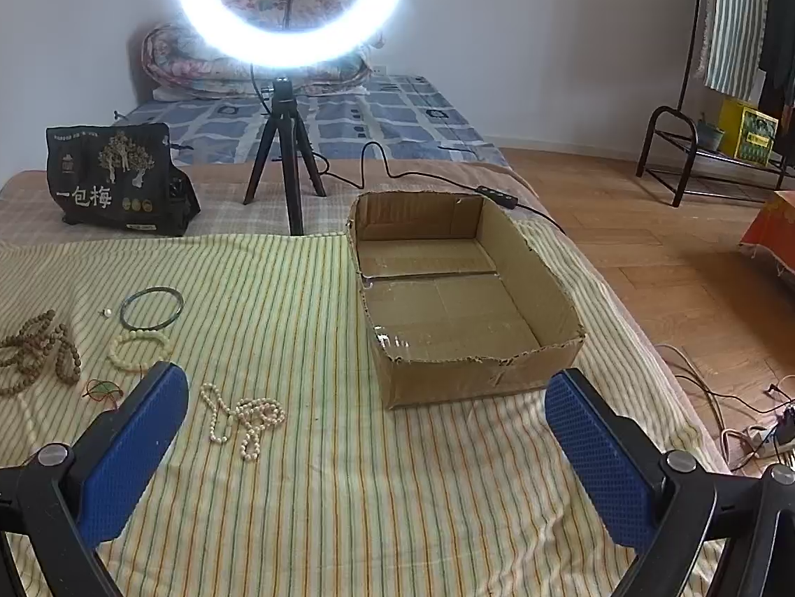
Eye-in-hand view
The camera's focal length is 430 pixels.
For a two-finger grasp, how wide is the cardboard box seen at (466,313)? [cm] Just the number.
18.6
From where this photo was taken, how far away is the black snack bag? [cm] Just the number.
50.5
